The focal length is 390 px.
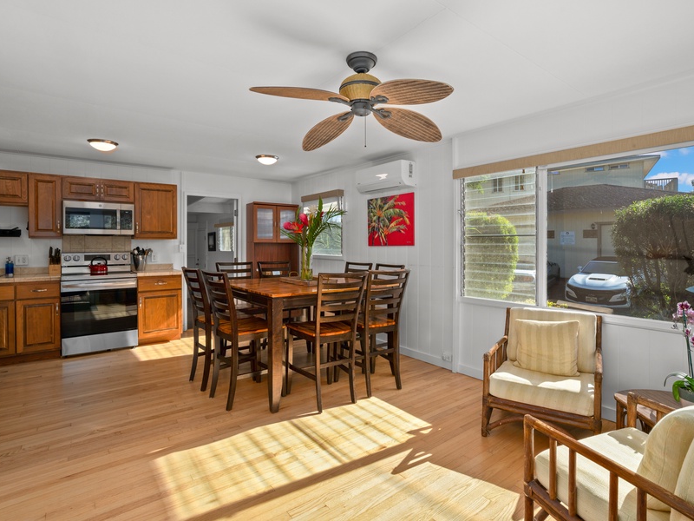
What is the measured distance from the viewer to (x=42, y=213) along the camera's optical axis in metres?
4.70

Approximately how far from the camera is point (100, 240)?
17.2ft

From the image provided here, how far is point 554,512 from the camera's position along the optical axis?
1.38 meters

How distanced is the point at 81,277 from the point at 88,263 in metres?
0.57

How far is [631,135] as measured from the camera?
2.64 meters

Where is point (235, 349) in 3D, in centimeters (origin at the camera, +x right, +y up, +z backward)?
(-87, -70, -309)

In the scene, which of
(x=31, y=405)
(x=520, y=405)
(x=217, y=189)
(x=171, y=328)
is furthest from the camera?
(x=217, y=189)

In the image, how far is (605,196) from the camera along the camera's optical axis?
2.86m

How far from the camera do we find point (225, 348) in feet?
13.0

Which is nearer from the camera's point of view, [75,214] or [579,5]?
[579,5]

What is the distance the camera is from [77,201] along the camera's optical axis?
16.0ft

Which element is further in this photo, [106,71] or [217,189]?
[217,189]

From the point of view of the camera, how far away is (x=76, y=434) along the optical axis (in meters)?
2.70

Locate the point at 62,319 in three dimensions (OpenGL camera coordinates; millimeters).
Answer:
(-3156, -653, -4471)

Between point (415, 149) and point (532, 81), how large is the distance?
6.19ft

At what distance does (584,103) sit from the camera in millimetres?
2869

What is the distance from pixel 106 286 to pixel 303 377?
2652mm

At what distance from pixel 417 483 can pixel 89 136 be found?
429 centimetres

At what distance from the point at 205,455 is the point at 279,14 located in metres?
2.47

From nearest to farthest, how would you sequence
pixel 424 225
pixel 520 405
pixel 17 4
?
pixel 17 4, pixel 520 405, pixel 424 225

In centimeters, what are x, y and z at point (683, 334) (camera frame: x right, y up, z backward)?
(214, -47, -238)

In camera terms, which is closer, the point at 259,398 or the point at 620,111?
the point at 620,111

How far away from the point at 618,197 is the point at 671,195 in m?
0.31
